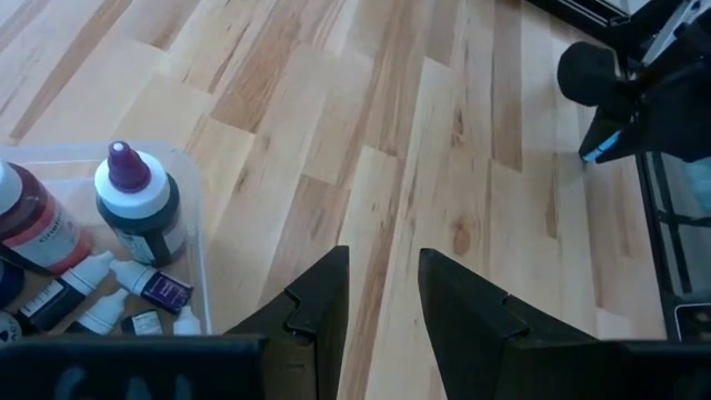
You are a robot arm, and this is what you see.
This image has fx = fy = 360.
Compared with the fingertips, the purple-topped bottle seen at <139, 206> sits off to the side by 4.1 inches left.
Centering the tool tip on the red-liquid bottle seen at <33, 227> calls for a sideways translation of 6.0 inches left.
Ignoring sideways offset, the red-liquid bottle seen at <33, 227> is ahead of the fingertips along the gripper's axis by 1.9 inches.
